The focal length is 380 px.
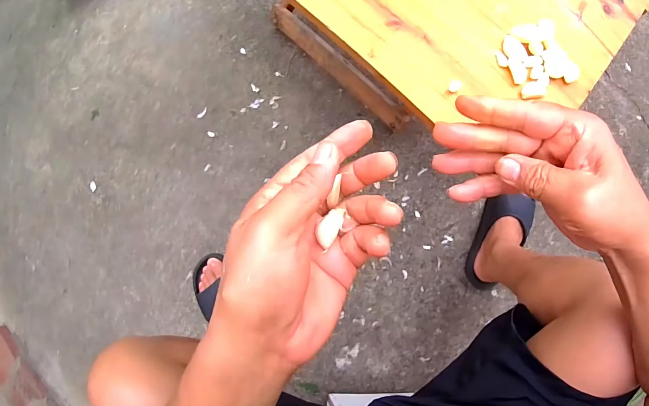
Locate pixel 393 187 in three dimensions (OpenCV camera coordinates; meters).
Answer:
(0.145, -0.032, 0.796)

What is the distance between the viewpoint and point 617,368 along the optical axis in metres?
0.272

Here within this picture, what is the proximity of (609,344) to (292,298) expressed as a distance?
12.33 inches

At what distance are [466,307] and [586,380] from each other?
49.7 centimetres

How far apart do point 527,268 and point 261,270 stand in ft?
1.613

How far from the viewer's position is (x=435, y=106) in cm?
29.0

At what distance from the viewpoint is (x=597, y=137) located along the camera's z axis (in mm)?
185

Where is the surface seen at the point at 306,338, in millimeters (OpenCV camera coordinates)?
(-13, 81, 220)

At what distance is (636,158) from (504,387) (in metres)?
0.827

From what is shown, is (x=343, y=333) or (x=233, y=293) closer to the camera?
(x=233, y=293)

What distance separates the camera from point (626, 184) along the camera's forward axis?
0.590 ft

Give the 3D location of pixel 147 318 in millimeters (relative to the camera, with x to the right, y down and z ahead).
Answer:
(-416, 253, 775)

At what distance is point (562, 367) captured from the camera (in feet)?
1.038

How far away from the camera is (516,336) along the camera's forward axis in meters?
0.408

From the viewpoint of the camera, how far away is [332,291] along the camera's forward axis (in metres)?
0.244

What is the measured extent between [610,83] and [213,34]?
106.0cm

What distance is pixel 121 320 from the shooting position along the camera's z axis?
771 millimetres

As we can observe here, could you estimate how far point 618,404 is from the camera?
0.952 feet

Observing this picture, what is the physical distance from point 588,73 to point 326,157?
275mm
